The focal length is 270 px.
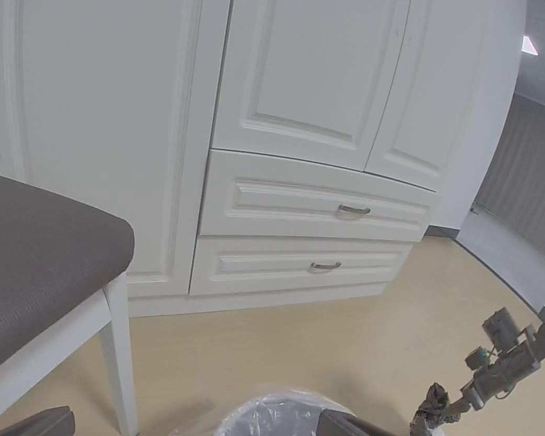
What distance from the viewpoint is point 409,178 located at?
79.4cm

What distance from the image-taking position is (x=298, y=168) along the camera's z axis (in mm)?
601

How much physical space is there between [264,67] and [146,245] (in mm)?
417

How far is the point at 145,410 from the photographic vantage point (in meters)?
0.400

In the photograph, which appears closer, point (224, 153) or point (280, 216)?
point (224, 153)

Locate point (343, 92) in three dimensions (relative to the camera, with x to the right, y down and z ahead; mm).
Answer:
(156, -264, 579)

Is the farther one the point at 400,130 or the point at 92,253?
the point at 400,130

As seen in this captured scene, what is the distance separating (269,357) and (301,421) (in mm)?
359

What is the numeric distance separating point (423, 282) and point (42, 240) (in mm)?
1546

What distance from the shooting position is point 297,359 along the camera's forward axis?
65.7 cm

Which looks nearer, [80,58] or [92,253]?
[92,253]

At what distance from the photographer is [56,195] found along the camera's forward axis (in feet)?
0.711

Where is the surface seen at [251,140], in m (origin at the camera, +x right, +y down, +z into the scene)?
(-0.036, -0.151, 0.533)

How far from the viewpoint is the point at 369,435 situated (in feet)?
0.212

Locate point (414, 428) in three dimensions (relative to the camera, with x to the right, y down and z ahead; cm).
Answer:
(35.6, 43.6, 48.1)

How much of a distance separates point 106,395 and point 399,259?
100.7 cm

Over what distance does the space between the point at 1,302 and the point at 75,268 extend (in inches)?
2.00

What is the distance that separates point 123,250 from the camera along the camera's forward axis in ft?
0.575

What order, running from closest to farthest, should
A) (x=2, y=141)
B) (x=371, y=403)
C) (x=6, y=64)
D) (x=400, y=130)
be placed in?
(x=6, y=64), (x=2, y=141), (x=371, y=403), (x=400, y=130)

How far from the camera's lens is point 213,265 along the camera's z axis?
0.632 m

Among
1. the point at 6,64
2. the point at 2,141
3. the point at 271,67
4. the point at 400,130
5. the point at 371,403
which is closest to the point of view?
the point at 6,64

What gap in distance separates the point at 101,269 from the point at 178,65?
1.283ft

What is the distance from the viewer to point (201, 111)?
1.524 feet
